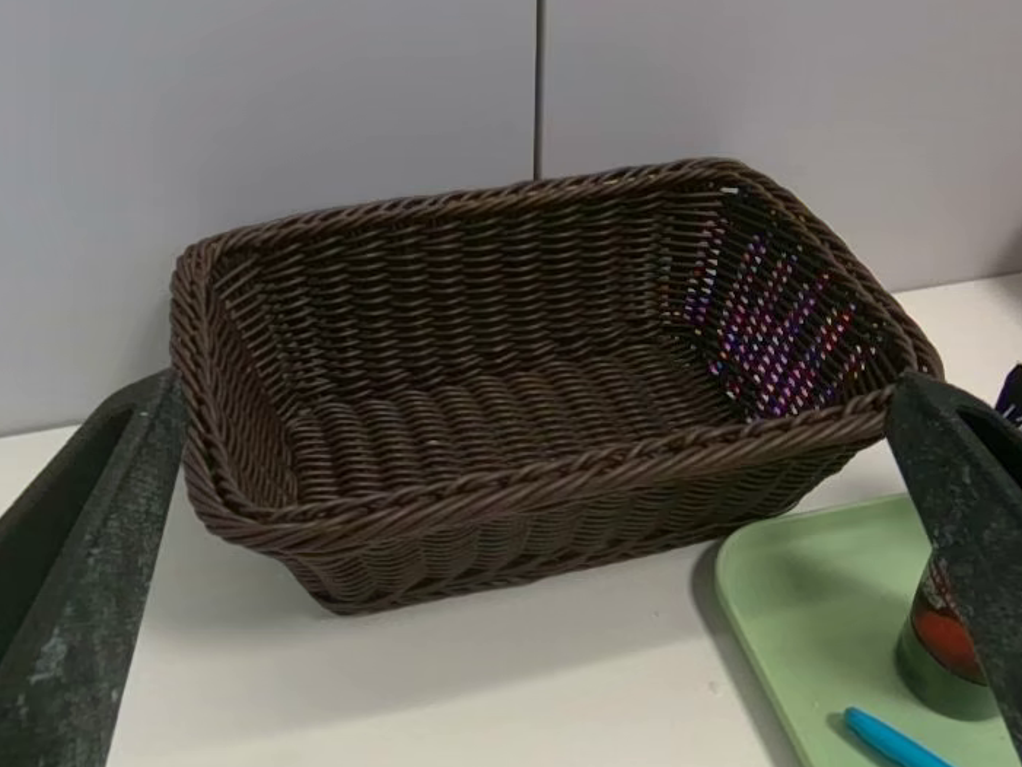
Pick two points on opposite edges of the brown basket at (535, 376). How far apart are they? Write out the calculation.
Actual span ≈ 18.8 cm
Edge pixels: (517, 185), (590, 565)
Span in the image = √((590 - 517)² + (565 - 185)²) = 387 px
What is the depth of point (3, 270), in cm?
44.3
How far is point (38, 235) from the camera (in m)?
0.436
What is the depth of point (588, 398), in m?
0.494
